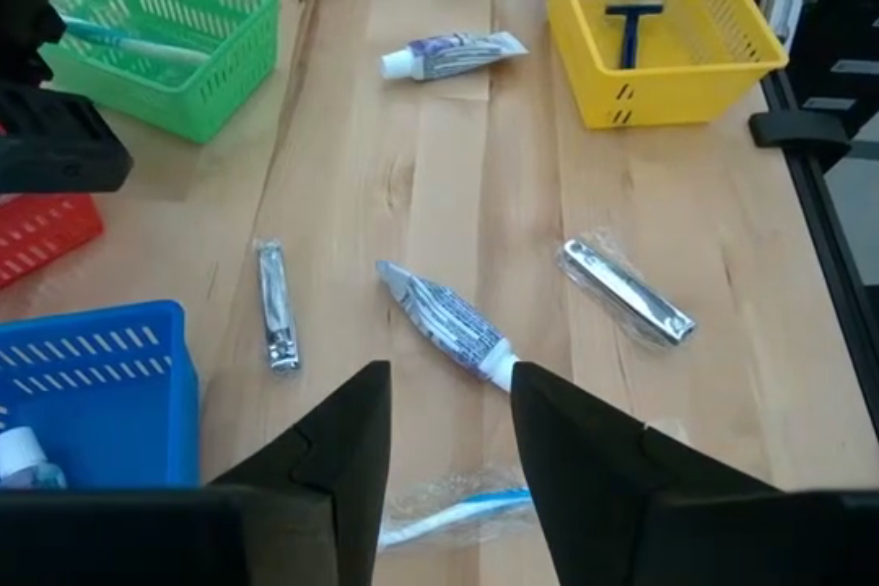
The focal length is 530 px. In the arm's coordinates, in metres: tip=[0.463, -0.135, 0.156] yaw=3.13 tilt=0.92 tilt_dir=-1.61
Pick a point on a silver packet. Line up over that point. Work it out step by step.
Silver packet: pixel (625, 293)
Spot straight below the gripper: (420, 518)
Gap right in the image: about 0.113 m
Gap up in the image: about 0.112 m
Image right, in the arm's axes = (cos(yaw), sin(yaw)) = (cos(3.13), sin(3.13)) = (-1.000, 0.012)
Image up, in the arm's axes = (-sin(yaw), cos(yaw)) = (-0.012, -1.000)
Move = gap right * image right + gap up * image up = 0.113 * (-1.000, 0.012) + 0.112 * (-0.012, -1.000) = (-0.114, -0.111) m
Target = tip + move = (0.463, -0.135) + (-0.114, -0.111) = (0.349, -0.246) m
Distance to move = sqrt((-0.114)^2 + (-0.111)^2) = 0.159 m
Lined up already (within 0.02 m)? 0.159 >= 0.02, so no
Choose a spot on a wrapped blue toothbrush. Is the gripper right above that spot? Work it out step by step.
Wrapped blue toothbrush: pixel (450, 505)
Spot straight below the gripper: (420, 518)
Gap right in the image: about 0.014 m
Gap up in the image: about 0.007 m
Image right, in the arm's axes = (cos(yaw), sin(yaw)) = (cos(3.13), sin(3.13)) = (-1.000, 0.012)
Image up, in the arm's axes = (-sin(yaw), cos(yaw)) = (-0.012, -1.000)
Move = gap right * image right + gap up * image up = 0.014 * (-1.000, 0.012) + 0.007 * (-0.012, -1.000) = (-0.014, -0.007) m
Target = tip + move = (0.463, -0.135) + (-0.014, -0.007) = (0.449, -0.142) m
Distance to move = sqrt((-0.014)^2 + (-0.007)^2) = 0.016 m
Lined up (within 0.02 m)? 0.016 < 0.02, so yes
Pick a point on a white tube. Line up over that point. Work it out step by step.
White tube: pixel (441, 318)
Spot straight below the gripper: (420, 518)
Gap right in the image: about 0.011 m
Gap up in the image: about 0.092 m
Image right, in the arm's axes = (cos(yaw), sin(yaw)) = (cos(3.13), sin(3.13)) = (-1.000, 0.012)
Image up, in the arm's axes = (-sin(yaw), cos(yaw)) = (-0.012, -1.000)
Move = gap right * image right + gap up * image up = 0.011 * (-1.000, 0.012) + 0.092 * (-0.012, -1.000) = (-0.012, -0.092) m
Target = tip + move = (0.463, -0.135) + (-0.012, -0.092) = (0.451, -0.227) m
Distance to move = sqrt((-0.012)^2 + (-0.092)^2) = 0.093 m
Lined up already (within 0.02 m)? 0.093 >= 0.02, so no
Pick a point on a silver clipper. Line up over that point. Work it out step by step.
Silver clipper: pixel (272, 305)
Spot straight below the gripper: (420, 518)
Gap right in the image: about -0.076 m
Gap up in the image: about 0.103 m
Image right, in the arm's axes = (cos(yaw), sin(yaw)) = (cos(3.13), sin(3.13)) = (-1.000, 0.012)
Image up, in the arm's axes = (-sin(yaw), cos(yaw)) = (-0.012, -1.000)
Move = gap right * image right + gap up * image up = -0.076 * (-1.000, 0.012) + 0.103 * (-0.012, -1.000) = (0.075, -0.104) m
Target = tip + move = (0.463, -0.135) + (0.075, -0.104) = (0.538, -0.239) m
Distance to move = sqrt(0.075^2 + (-0.104)^2) = 0.128 m
Lined up already (within 0.02 m)? 0.128 >= 0.02, so no
